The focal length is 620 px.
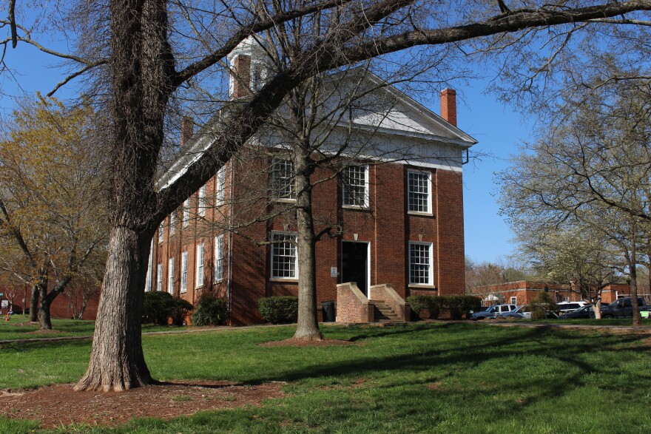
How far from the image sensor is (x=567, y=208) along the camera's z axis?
15102mm

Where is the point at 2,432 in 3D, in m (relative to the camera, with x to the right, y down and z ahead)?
(-3.36, 2.25, 6.48)

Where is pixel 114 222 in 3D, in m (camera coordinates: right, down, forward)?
(-2.99, 0.07, 8.83)

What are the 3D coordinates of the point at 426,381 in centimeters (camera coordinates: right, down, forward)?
(165, 268, 1015)

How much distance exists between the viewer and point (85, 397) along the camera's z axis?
8.08 meters

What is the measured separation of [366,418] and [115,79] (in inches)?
224

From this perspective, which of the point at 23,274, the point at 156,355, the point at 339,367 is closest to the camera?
the point at 339,367

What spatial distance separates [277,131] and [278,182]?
1.77 meters

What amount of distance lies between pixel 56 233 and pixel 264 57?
41.0 ft

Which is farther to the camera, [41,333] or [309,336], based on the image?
[41,333]

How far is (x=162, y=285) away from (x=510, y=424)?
31.4m

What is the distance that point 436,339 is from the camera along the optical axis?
1645 centimetres

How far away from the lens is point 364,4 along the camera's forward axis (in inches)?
358

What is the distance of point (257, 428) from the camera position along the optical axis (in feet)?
22.6

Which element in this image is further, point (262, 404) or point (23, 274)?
point (23, 274)

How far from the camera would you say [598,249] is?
2562 centimetres

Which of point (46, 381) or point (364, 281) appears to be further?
point (364, 281)

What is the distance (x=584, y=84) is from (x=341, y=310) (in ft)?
47.3

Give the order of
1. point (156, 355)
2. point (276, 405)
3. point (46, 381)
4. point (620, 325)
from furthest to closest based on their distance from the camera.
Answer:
point (620, 325) → point (156, 355) → point (46, 381) → point (276, 405)

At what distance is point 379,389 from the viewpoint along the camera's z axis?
9.41 m

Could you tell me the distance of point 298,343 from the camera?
15.8m

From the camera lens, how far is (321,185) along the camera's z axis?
2684 cm

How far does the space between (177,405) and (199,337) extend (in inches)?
437
